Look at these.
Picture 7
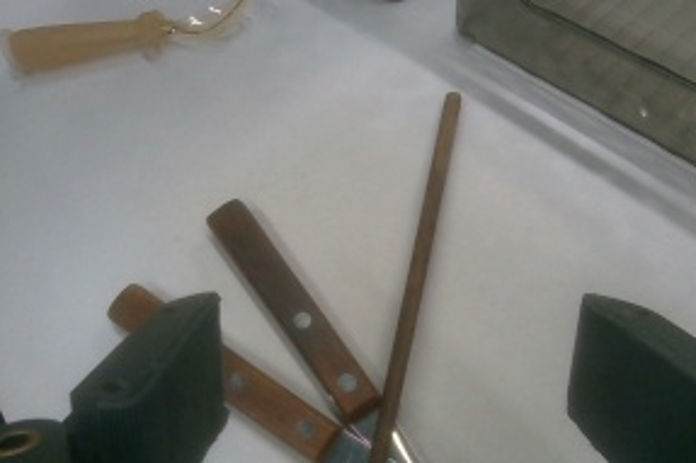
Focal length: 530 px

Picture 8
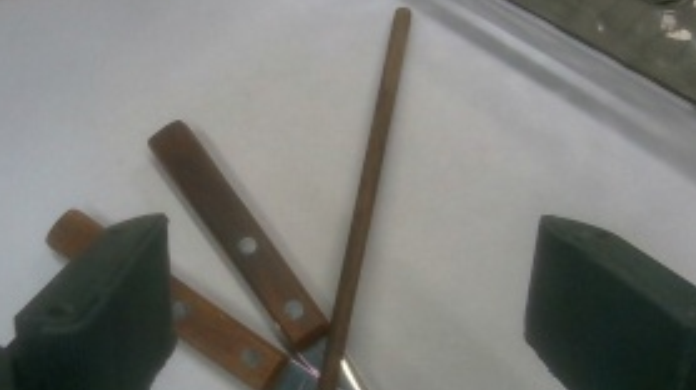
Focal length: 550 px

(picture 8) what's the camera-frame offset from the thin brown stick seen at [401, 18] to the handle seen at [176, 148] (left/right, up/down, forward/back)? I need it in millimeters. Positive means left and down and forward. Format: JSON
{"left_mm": 86, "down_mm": 55, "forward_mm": -22}
